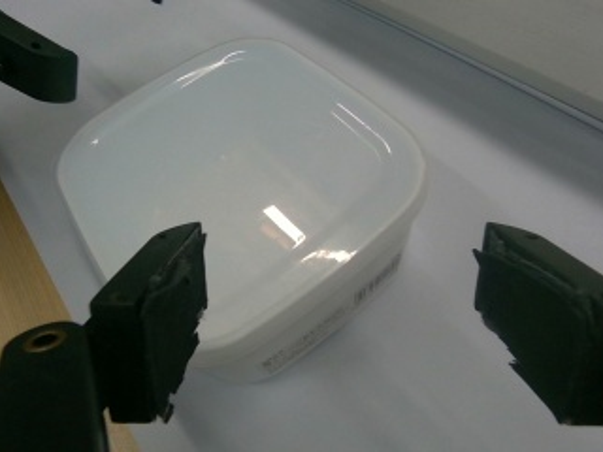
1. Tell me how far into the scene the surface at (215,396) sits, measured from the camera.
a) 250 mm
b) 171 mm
b
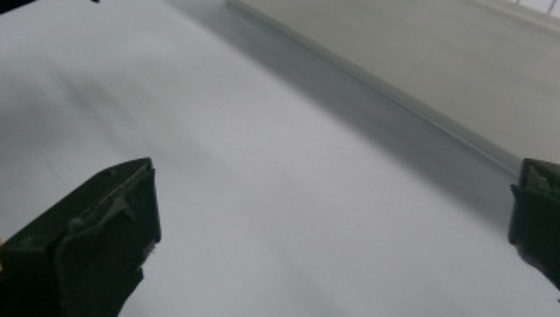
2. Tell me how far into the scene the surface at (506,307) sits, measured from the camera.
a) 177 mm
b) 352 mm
a
